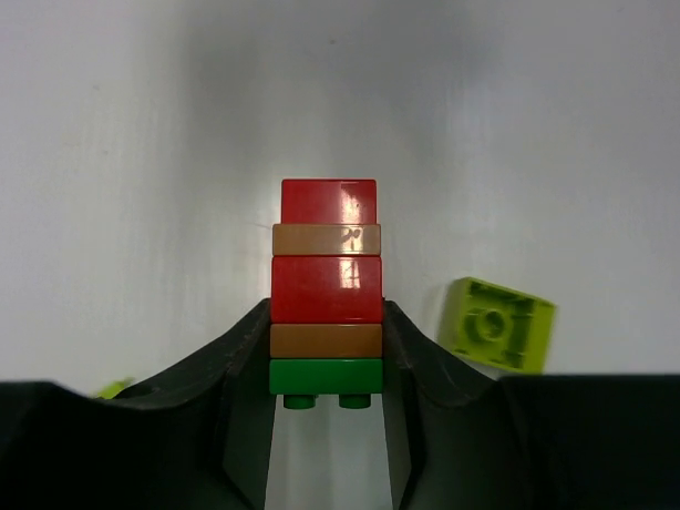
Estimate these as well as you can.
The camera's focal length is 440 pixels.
Answer this for the image: point (x=96, y=407) closer to the camera than point (x=348, y=293)? (yes/no)
Answer:
Yes.
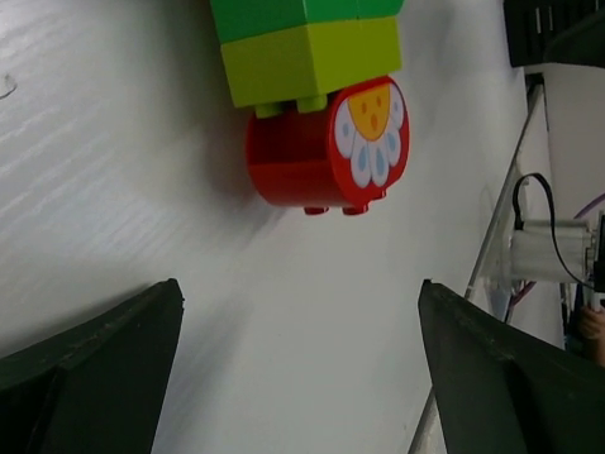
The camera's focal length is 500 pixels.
Answer this for the image: point (x=557, y=166) closer to the camera than point (x=444, y=22)? (yes/no)
Answer:
No.
